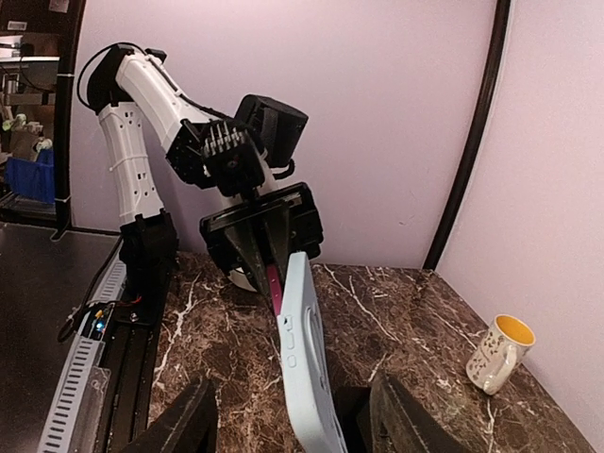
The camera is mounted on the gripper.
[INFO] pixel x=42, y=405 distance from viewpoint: 272mm
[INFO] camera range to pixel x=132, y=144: 452mm
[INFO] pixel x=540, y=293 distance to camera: 551mm
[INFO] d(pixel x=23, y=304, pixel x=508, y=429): 826mm
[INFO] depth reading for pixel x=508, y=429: 371mm
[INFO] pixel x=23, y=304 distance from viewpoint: 401mm
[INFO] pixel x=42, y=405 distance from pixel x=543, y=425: 764mm
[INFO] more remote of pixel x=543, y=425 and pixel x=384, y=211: Pixel x=384, y=211
